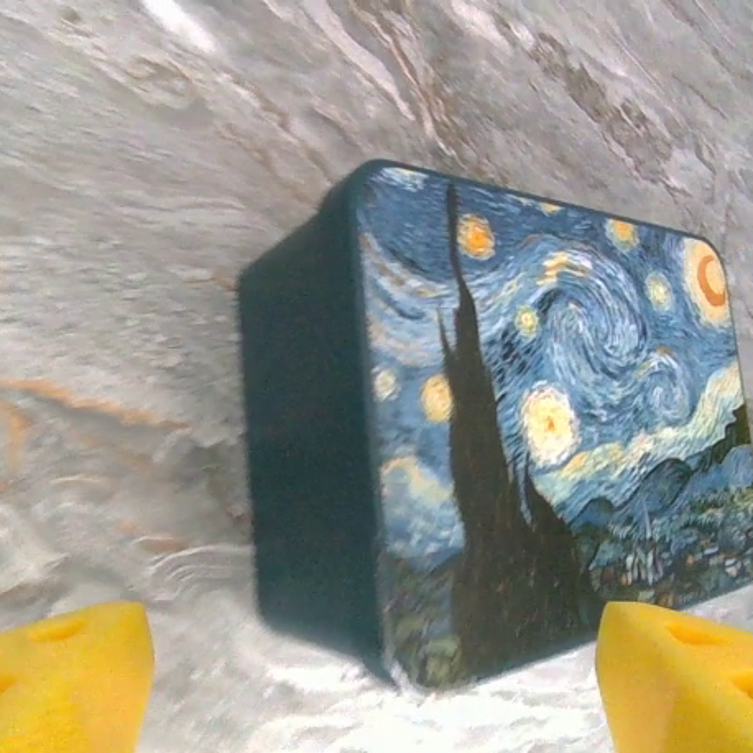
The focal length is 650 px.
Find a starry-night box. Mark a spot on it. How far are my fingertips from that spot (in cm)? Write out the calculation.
Where the fingertips would meet: at (366, 633), depth ~ 9.3 cm
Starry-night box: at (500, 439), depth ~ 16.8 cm
Forward = object depth - fingertip depth = 16.8 - 9.3 = 7.5 cm
Right of the fingertips ~ 3.6 cm
Down from the fingertips ~ -2.3 cm
Straight-line distance = sqrt(forward**2 + right**2 + down**2) = sqrt(7.5**2 + 3.6**2 + (-2.3)**2) = 8.6 cm
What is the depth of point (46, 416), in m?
0.177
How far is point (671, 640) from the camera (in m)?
0.076
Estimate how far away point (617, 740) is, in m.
0.088
